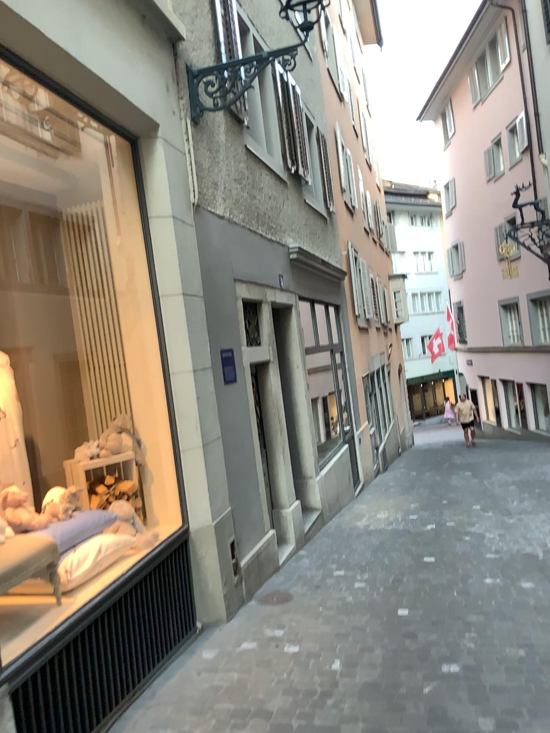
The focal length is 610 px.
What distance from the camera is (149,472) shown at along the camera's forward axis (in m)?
4.17

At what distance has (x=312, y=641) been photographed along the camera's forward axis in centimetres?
367

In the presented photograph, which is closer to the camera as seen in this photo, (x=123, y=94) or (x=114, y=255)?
(x=123, y=94)

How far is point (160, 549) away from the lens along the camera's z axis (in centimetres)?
367

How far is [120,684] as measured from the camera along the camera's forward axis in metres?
3.15

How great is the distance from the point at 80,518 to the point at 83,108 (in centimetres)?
234

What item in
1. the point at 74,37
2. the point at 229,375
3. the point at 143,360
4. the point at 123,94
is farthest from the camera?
the point at 229,375

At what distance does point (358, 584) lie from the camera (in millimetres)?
4629

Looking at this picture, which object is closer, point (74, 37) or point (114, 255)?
point (74, 37)

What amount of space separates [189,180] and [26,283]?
1401 millimetres

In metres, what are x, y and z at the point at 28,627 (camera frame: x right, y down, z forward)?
(-1.02, 1.08, 2.50)

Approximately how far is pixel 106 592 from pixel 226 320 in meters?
2.36

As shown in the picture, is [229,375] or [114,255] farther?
[229,375]

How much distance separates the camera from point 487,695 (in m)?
2.90

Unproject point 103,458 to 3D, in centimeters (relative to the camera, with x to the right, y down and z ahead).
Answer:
(-113, 61, 398)

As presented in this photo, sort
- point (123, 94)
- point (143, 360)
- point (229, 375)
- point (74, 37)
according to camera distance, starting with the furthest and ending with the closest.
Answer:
point (229, 375)
point (143, 360)
point (123, 94)
point (74, 37)

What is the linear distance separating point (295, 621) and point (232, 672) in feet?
2.54

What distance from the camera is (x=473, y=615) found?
3.87m

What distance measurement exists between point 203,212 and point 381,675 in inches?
133

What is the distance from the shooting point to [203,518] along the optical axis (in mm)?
4164

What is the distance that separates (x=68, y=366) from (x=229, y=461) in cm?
144

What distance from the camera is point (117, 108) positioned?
3.67m

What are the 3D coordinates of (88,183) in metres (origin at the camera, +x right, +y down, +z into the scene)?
(-1.37, -1.33, 4.47)
